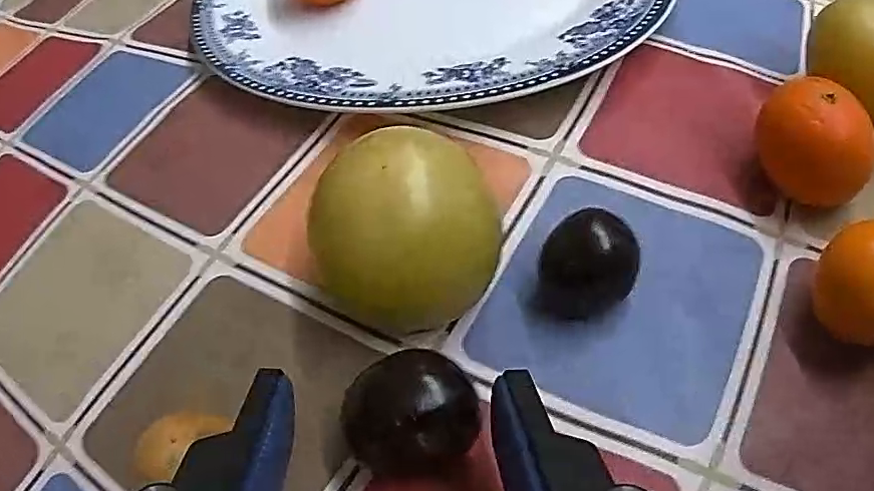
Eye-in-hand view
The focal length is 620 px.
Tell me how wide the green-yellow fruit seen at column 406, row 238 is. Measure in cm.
About 4.4 centimeters.
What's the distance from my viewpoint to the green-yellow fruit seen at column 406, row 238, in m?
About 0.134 meters.
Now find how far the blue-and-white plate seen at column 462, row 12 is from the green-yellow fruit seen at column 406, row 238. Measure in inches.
About 5.6 inches.
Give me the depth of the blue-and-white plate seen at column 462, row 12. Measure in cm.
About 23.9 centimeters.
